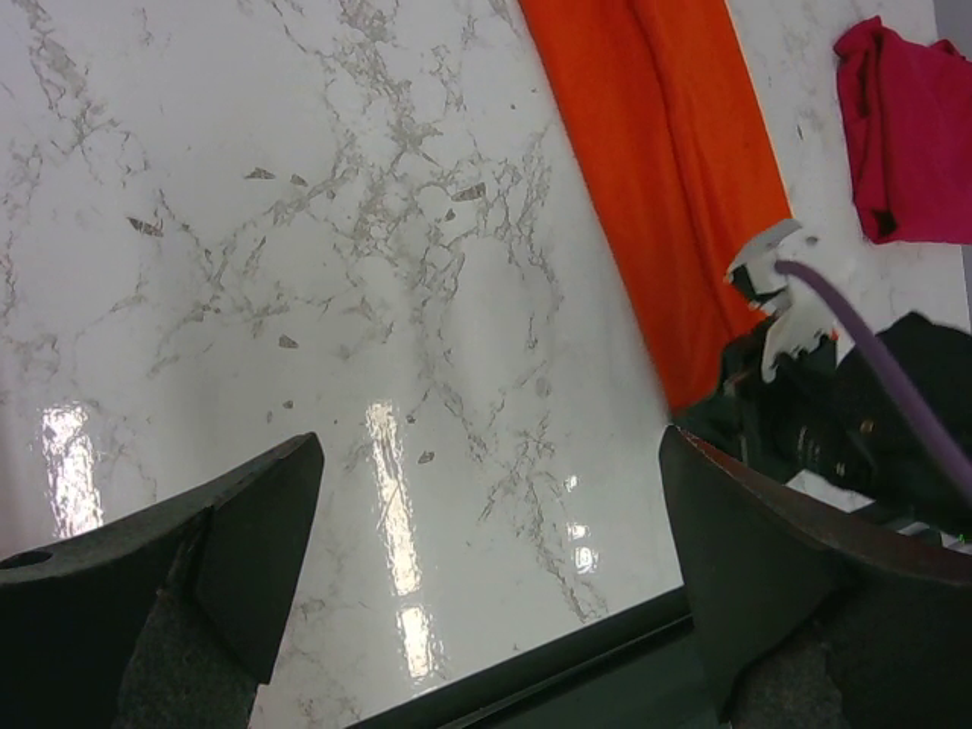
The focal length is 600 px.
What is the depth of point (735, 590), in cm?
10.2
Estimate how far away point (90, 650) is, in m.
0.064
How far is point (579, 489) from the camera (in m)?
0.411
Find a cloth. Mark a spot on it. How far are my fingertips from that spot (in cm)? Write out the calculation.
Where the fingertips would meet: pixel (488, 441), depth ≈ 14.9 cm
Cloth: pixel (905, 91), depth ≈ 57.1 cm
Ahead = object depth - fingertip depth = 57.1 - 14.9 = 42.2 cm
Right of the fingertips ≈ 40.1 cm
Down from the fingertips ≈ -28.6 cm
Distance = √(ahead² + right² + down²) = √(42.2² + 40.1² + (-28.6)²) = 64.9 cm
